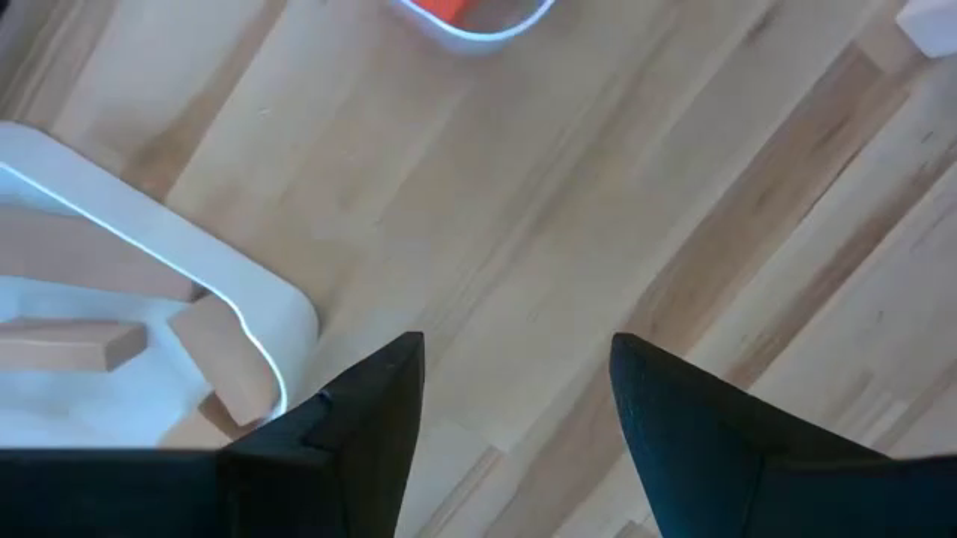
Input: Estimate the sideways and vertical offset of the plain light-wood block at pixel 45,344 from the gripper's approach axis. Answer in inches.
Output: 8.1 left / 1.9 down
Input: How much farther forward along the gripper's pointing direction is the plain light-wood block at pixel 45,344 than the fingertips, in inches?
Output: 3.7
